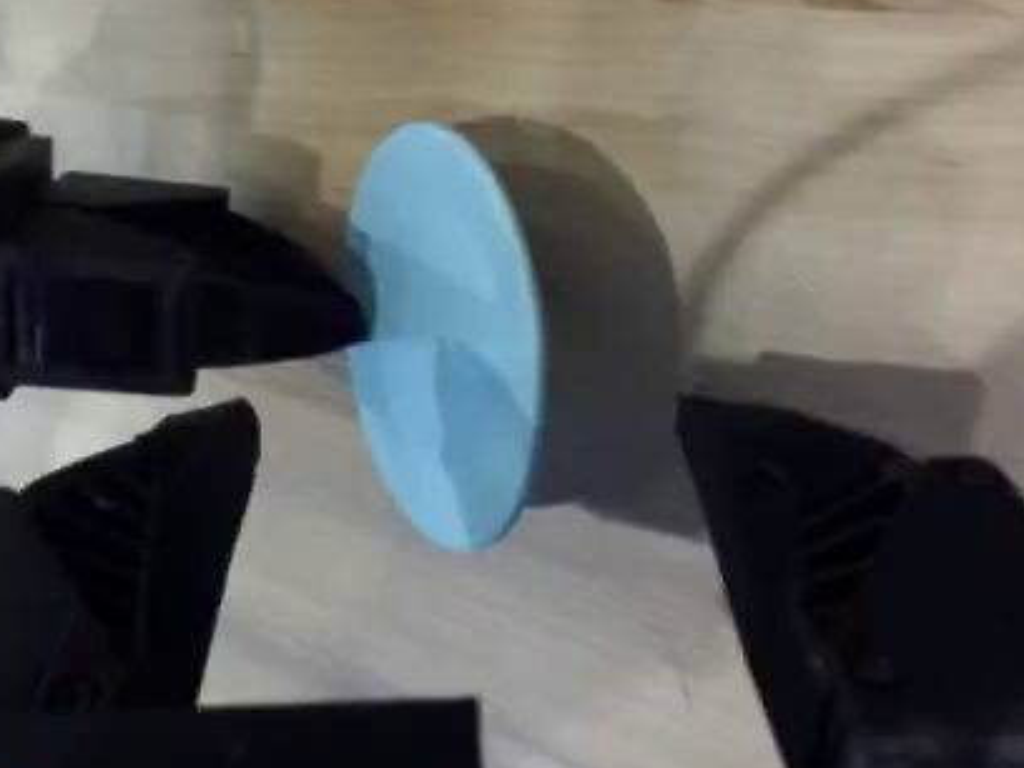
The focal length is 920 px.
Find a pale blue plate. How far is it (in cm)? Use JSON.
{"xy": [448, 365], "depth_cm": 23.9}
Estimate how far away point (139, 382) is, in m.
0.240
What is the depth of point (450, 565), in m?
0.294
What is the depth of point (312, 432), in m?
0.316
